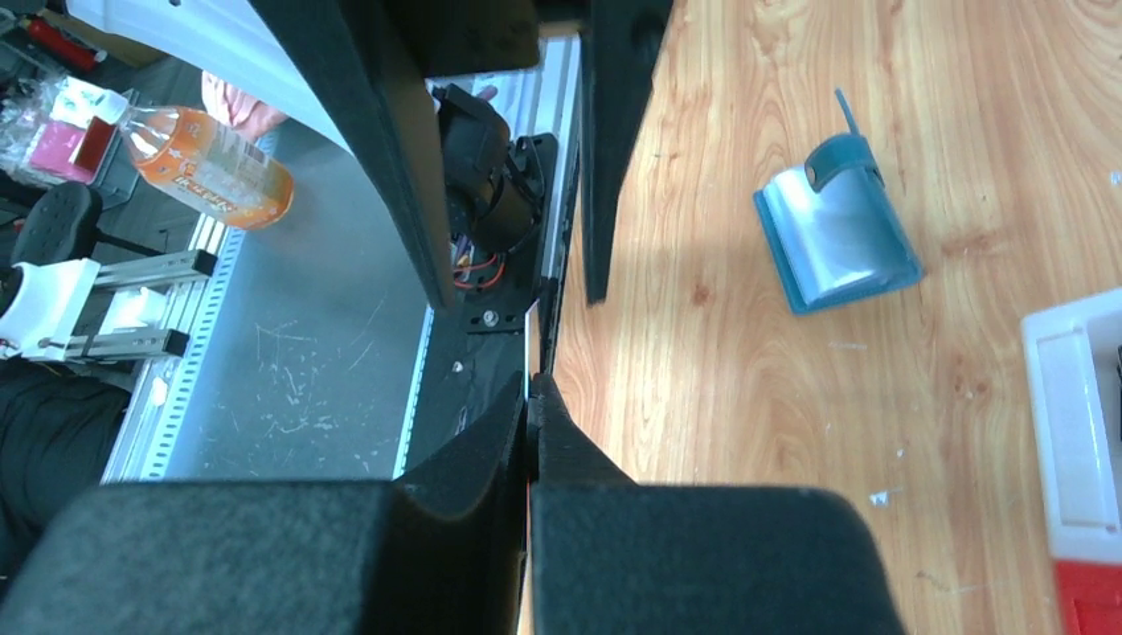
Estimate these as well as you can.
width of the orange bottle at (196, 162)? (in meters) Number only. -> 0.098
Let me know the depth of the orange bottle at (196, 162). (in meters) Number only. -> 0.606
